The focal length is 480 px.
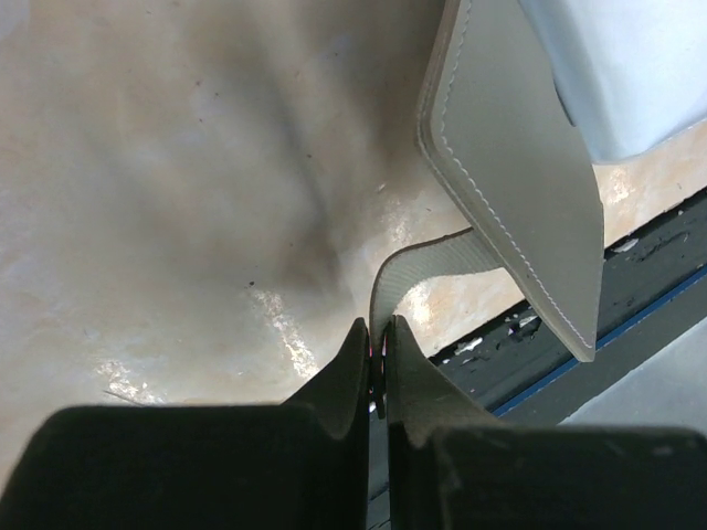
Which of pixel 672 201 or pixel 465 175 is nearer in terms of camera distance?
pixel 465 175

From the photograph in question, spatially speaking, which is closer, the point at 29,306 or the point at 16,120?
the point at 16,120

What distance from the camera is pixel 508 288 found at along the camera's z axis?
0.643ft

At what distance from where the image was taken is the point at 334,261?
0.147 meters

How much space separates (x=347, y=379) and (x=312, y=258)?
0.182 feet

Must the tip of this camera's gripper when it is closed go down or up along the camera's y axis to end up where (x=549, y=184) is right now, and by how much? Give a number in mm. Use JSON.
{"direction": "up", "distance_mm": 38}

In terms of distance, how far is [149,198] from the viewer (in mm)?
112

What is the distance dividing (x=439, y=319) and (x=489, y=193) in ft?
0.340

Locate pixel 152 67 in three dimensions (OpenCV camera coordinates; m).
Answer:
(-0.040, -0.040, 0.099)

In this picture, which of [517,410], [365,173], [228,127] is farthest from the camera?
[517,410]

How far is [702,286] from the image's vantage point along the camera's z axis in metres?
0.274

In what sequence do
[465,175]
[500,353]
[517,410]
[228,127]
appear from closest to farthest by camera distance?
[465,175] → [228,127] → [500,353] → [517,410]

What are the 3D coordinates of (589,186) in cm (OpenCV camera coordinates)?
(6.7, -2.2, 13.1)

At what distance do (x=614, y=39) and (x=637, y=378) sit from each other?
26.7cm

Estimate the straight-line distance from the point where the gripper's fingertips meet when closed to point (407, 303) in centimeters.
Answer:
2.6

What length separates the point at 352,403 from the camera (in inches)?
3.26

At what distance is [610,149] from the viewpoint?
0.432 ft

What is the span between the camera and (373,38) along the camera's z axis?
11.5 centimetres

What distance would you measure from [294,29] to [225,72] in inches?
0.70

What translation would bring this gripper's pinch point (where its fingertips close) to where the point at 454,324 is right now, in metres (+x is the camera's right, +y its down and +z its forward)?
(0.032, 0.005, 0.044)

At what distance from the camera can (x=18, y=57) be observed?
0.089 metres

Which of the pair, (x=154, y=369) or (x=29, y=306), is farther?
(x=154, y=369)

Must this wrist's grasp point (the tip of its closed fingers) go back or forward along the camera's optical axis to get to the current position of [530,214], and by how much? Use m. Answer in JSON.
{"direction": "back", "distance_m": 0.048}

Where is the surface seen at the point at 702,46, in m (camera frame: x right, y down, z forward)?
(0.091, -0.057, 0.118)

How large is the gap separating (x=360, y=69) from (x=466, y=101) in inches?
1.65

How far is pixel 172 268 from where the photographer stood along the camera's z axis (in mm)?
125

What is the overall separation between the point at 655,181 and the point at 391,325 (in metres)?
0.152
